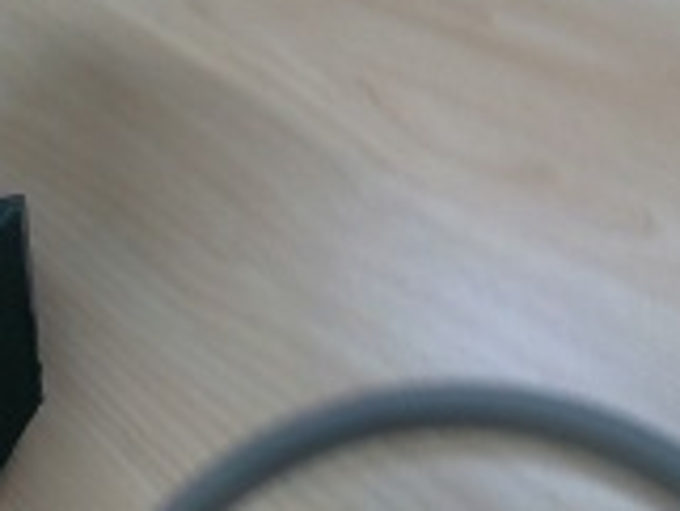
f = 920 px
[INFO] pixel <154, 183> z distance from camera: 37 centimeters
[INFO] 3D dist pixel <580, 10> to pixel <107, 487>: 26 centimeters
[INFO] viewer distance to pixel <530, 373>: 28 centimeters
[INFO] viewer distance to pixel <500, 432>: 27 centimeters
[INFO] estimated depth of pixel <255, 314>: 32 centimeters
